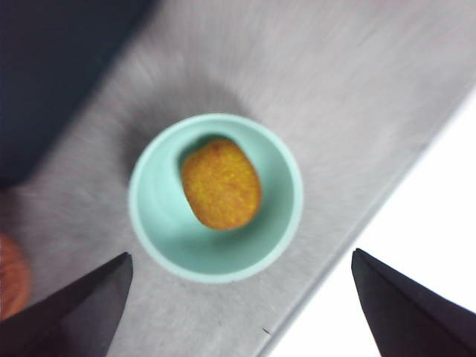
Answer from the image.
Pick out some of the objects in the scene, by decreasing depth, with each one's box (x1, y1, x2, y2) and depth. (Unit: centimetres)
mint green bowl: [129, 114, 303, 283], 26.7 cm
orange round object: [181, 138, 262, 230], 25.1 cm
orange round object: [0, 233, 31, 321], 22.2 cm

